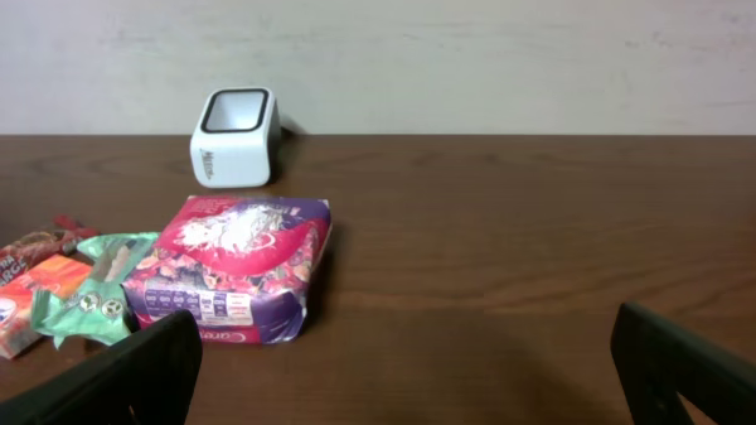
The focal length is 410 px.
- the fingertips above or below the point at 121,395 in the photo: above
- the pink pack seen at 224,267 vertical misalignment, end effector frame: down: 88 millimeters
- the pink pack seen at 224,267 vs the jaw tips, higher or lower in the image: higher
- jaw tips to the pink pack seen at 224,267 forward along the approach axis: 159 millimeters
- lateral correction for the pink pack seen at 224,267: left
